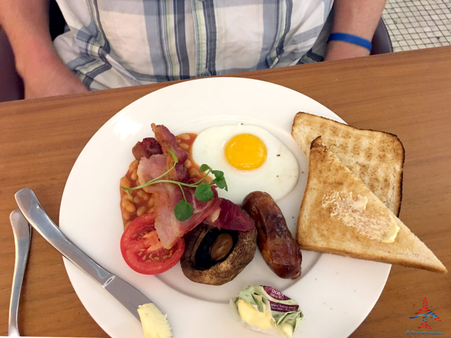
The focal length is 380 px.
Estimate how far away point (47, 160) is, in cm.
35.6
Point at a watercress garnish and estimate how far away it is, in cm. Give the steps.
Location: (199, 185)
Edges: (127, 193), (226, 185)
Span in the image = sqrt((226 - 127)^2 + (193 - 185)^2) = 99 px
Actual span: about 7.7 cm
Depth = focal length * actual span / span in the image = 380 * 7.7 / 99 = 29.6 cm
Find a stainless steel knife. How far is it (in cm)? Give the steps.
Location: (75, 253)
Edges: (15, 195), (139, 319)
Span in the image = sqrt((139 - 15)^2 + (319 - 195)^2) = 175 px
Actual span: about 13.8 cm
Depth = focal length * actual span / span in the image = 380 * 13.8 / 175 = 30.0 cm
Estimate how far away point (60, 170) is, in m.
0.353
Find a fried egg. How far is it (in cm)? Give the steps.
Location: (247, 161)
Edges: (194, 139), (297, 181)
Span in the image = sqrt((297 - 194)^2 + (181 - 139)^2) = 111 px
Actual span: about 10.4 cm
Depth = focal length * actual span / span in the image = 380 * 10.4 / 111 = 35.6 cm
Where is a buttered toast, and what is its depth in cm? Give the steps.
Location: (353, 218)
Edges: (307, 181), (445, 272)
Span in the image = sqrt((445 - 307)^2 + (272 - 181)^2) = 165 px
Actual span: about 13.7 cm
Depth = focal length * actual span / span in the image = 380 * 13.7 / 165 = 31.6 cm
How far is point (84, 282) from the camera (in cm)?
28.9
